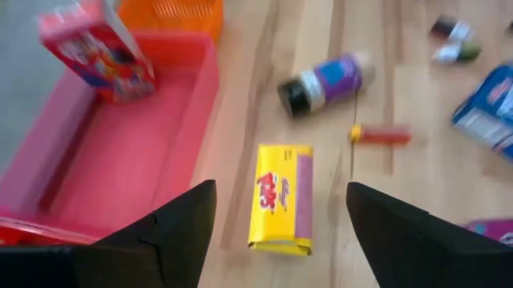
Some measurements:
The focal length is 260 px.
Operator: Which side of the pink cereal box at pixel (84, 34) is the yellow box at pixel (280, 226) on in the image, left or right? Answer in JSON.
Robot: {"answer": "right"}
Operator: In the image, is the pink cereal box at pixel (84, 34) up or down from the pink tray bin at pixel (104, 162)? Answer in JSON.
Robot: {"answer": "up"}
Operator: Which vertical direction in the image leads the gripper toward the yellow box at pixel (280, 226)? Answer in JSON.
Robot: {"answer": "down"}
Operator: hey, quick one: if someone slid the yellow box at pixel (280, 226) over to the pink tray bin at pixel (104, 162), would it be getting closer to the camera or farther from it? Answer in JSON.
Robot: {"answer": "farther"}
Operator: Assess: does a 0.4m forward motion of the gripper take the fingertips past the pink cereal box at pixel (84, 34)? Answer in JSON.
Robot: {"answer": true}
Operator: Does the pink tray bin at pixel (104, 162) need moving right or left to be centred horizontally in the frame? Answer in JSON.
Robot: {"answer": "right"}
